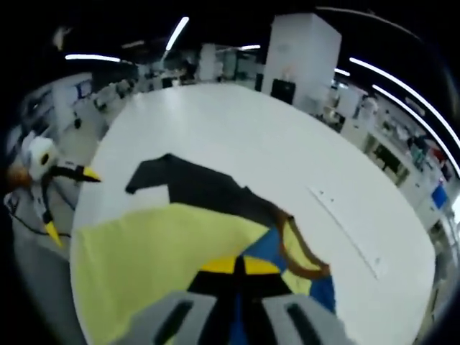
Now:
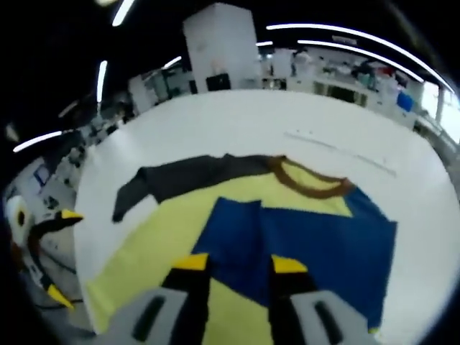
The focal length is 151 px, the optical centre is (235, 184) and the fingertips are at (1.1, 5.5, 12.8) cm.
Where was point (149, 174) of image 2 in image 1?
[173, 163]
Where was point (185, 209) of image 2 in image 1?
[187, 221]
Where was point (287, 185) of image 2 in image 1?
[278, 247]
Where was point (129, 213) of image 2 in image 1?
[141, 191]
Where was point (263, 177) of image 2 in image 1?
[262, 228]
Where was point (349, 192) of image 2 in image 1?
[321, 280]
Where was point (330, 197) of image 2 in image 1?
[302, 276]
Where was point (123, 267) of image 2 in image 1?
[117, 236]
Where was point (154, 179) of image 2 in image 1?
[175, 173]
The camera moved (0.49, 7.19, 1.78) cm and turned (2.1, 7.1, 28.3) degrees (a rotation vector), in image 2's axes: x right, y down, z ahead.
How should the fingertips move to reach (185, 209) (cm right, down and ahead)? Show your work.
In image 1: (187, 221)
Lens distortion: too large to triangulate
Estimated depth: about 21.3 cm
Right of the camera: about -7.4 cm
Down from the camera: about 3.7 cm
From the fingertips = (right, down, depth) - fingertips = (-7.4, 3.7, 21.3) - (1.1, 5.5, 12.8) = (-8.5, -1.8, 8.5) cm
Would the fingertips close on that exact spot? no
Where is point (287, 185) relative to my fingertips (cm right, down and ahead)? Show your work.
In image 1: (278, 247)
Lens distortion: too large to triangulate
Estimated depth: about 21.4 cm
Right of the camera: about 7.7 cm
Down from the camera: about 0.1 cm
From the fingertips = (right, down, depth) - fingertips = (7.7, 0.1, 21.4) - (1.1, 5.5, 12.8) = (6.6, -5.4, 8.6) cm
Would the fingertips close on that exact spot? no
